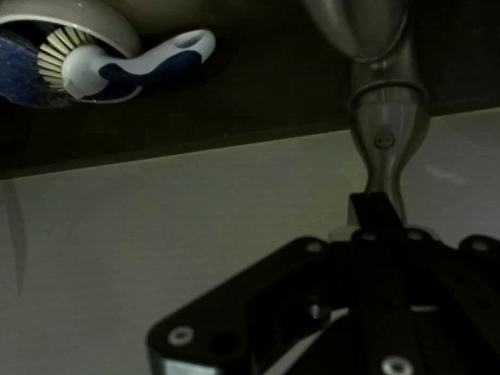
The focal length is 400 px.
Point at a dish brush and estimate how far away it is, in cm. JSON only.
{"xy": [98, 77], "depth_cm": 37.0}
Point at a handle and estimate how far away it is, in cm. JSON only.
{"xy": [165, 62], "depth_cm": 35.6}
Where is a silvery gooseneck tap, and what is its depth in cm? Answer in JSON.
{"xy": [360, 14], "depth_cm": 12.1}
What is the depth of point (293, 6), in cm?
36.3
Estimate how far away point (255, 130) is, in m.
0.390
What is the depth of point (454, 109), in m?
0.336
